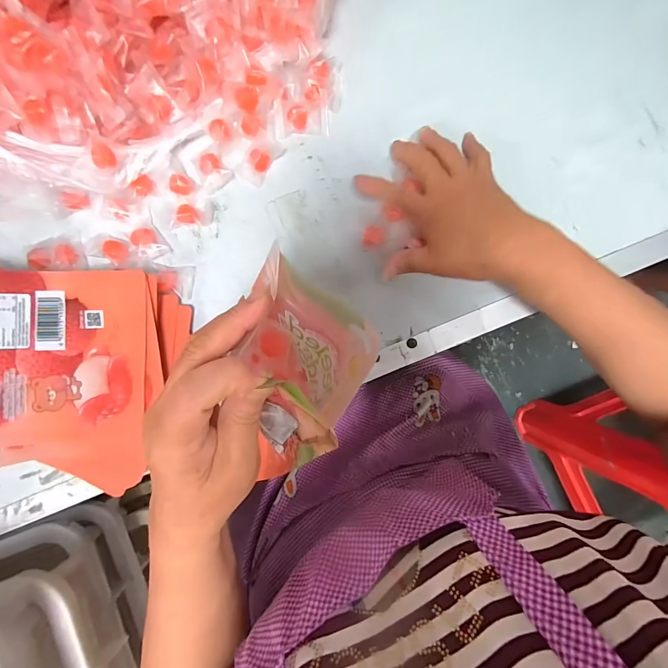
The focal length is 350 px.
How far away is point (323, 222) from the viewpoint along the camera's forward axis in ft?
1.170

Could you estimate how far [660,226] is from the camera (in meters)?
0.341

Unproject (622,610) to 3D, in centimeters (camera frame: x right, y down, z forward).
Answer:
(14.1, 13.5, 17.1)

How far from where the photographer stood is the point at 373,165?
0.357 m

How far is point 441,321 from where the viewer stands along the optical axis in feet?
1.143

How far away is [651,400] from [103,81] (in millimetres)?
520

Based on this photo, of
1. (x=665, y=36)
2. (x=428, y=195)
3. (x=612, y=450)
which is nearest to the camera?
(x=428, y=195)

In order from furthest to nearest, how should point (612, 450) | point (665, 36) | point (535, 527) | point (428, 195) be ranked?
1. point (612, 450)
2. point (665, 36)
3. point (428, 195)
4. point (535, 527)

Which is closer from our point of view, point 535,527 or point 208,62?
point 535,527

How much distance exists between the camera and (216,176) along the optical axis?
35.0 centimetres

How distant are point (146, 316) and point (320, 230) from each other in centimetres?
18.7

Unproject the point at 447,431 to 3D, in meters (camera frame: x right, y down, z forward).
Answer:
(0.124, 0.107, 0.385)

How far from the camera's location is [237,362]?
0.530 feet

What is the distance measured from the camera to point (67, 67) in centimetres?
29.0

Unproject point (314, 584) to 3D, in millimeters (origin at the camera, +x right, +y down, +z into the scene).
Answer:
(-13, 165, 230)

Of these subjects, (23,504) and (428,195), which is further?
(23,504)

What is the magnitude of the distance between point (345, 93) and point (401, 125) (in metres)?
0.066

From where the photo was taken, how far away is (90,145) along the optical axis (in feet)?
1.043

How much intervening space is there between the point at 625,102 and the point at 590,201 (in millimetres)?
106

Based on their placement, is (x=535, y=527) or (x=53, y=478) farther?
(x=53, y=478)

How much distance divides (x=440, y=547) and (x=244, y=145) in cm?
38.5

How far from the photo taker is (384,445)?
15.35 inches

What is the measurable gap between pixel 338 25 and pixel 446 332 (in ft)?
1.074
